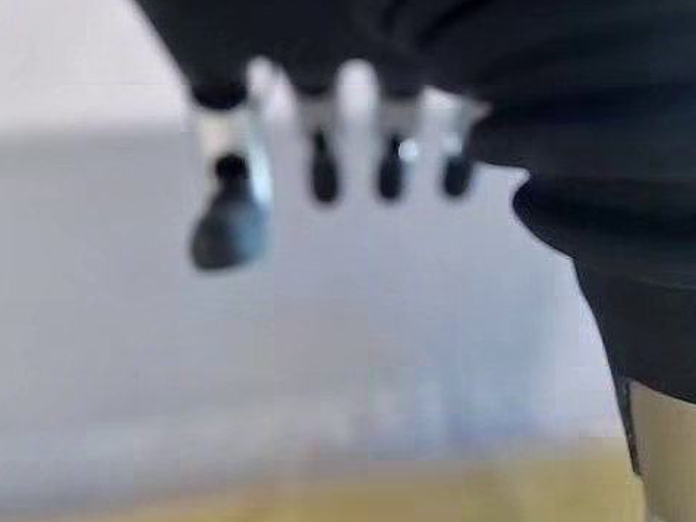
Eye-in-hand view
Question: Let me know whether pixel x=620, y=192 is farther from the camera than 14 cm.
Answer: nope

Question: Which lies at a shorter distance from the camera: pixel x=330, y=84 or pixel x=575, y=201? Reply in plain English.
Answer: When pixel x=330, y=84 and pixel x=575, y=201 are compared by distance to the camera, the closer is pixel x=575, y=201.

Question: Find the distance between pixel x=627, y=54 and the camera. Reply in plain English.
Answer: Pixel x=627, y=54 appears at a camera distance of 5.5 cm.

Question: What's the distance from my viewpoint to pixel x=456, y=52? Reply in plain English.
Answer: Pixel x=456, y=52 is at a depth of 6.9 cm.

